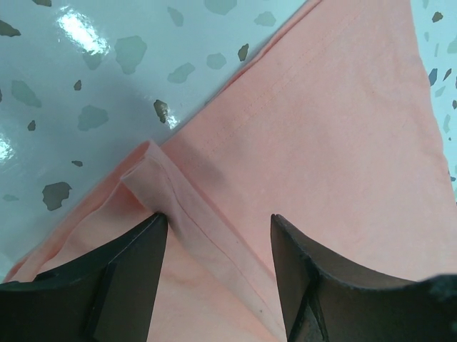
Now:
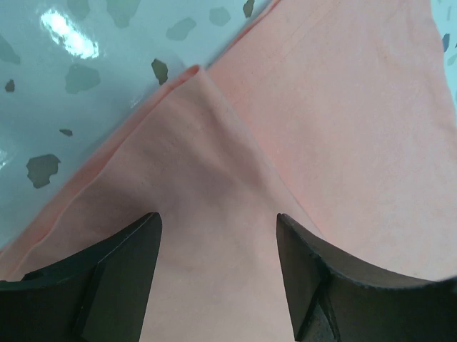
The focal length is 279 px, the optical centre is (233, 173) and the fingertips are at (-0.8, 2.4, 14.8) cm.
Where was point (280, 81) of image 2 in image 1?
[270, 116]
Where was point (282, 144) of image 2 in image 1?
[271, 171]
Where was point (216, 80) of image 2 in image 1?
[210, 117]
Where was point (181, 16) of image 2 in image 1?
[182, 62]
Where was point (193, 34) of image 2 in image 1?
[192, 77]
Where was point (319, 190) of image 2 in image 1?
[306, 212]
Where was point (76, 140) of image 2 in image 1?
[86, 170]
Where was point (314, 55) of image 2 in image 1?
[303, 92]
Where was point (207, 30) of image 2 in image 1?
[204, 73]
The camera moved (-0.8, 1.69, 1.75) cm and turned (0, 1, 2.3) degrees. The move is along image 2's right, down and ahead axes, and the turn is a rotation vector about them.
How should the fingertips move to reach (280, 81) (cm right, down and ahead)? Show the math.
Match in image 1: (270, 116)
Lens distortion: small
Without the rotation = (270, 116) rotated by (0, -1, -2.3) degrees = (263, 115)
Disparity in y = 115 - 81 = 34 px
Pixels from centre = 115 - 173 = -58 px
Depth = (focal length * move down - pixels from centre * move ahead) / disparity = (279 * 1.69 - (-58) * 1.75) / 34 = (471.51 - (-101.5)) / 34 = 573.01 / 34 = 16.9 cm
Right of the camera = (x - centre x) * depth / focal length = (280 - 233) * 16.9 / 279 = 2.8 cm
Down from the camera = (y - centre y) * depth / focal length = (81 - 173) * 16.9 / 279 = -5.6 cm
Offset = (right, down, depth) - fingertips = (2.8, -5.6, 16.9) - (-0.8, 2.4, 14.8) = (3.6, -8.0, 2.1) cm
Would the fingertips close on that exact spot? no
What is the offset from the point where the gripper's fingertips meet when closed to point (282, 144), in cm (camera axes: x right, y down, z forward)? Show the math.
Match in image 1: (271, 171)
Lens distortion: small
Without the rotation = (271, 171) rotated by (0, -1, -2.3) degrees = (266, 170)
Disparity in y = 170 - 144 = 26 px
Pixels from centre = 170 - 173 = -3 px
Depth = (focal length * move down - pixels from centre * move ahead) / disparity = (279 * 1.69 - (-3) * 1.75) / 26 = (471.51 - (-5.25)) / 26 = 476.76 / 26 = 18.3 cm
Right of the camera = (x - centre x) * depth / focal length = (282 - 233) * 18.3 / 279 = 3.2 cm
Down from the camera = (y - centre y) * depth / focal length = (144 - 173) * 18.3 / 279 = -1.9 cm
Offset = (right, down, depth) - fingertips = (3.2, -1.9, 18.3) - (-0.8, 2.4, 14.8) = (4.0, -4.3, 3.5) cm
Would the fingertips close on that exact spot? no
